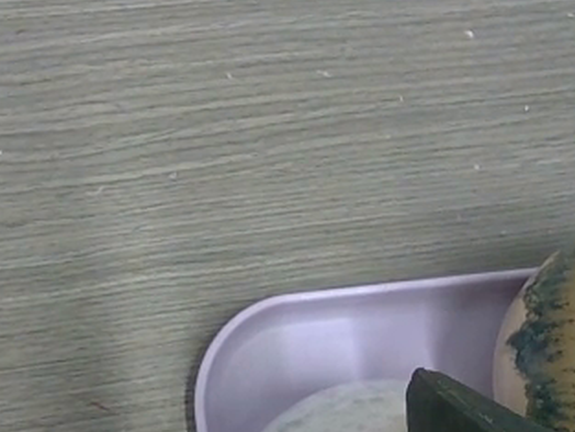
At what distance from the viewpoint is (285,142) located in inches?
10.26

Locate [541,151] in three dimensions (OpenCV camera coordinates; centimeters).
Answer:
(9.4, -2.3, 28.6)

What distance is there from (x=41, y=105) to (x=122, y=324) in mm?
79

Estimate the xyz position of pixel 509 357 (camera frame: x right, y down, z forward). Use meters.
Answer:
(0.065, 0.042, 0.216)

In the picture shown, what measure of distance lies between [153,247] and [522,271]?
12.8 centimetres

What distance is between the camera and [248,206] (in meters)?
0.251

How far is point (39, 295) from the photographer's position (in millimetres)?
225

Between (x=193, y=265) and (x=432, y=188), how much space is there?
9.2cm

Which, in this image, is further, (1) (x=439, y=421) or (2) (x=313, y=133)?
(2) (x=313, y=133)

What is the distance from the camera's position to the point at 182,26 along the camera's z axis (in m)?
0.262

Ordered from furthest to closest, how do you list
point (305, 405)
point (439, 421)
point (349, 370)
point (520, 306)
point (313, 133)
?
1. point (313, 133)
2. point (349, 370)
3. point (520, 306)
4. point (305, 405)
5. point (439, 421)

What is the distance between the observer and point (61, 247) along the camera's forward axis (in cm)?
23.1

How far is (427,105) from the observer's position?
279mm

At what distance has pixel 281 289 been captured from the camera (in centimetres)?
24.7

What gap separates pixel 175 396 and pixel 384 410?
0.087 meters

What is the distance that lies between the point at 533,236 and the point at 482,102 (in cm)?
5.4

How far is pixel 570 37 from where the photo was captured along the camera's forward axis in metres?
0.302

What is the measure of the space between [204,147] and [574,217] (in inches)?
5.53

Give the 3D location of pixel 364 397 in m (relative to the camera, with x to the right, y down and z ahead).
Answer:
(0.019, 0.045, 0.177)

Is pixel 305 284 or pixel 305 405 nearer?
pixel 305 405

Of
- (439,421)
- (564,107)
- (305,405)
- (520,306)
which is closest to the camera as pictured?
(439,421)

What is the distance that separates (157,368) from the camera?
0.228 metres

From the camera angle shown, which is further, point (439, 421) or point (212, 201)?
point (212, 201)
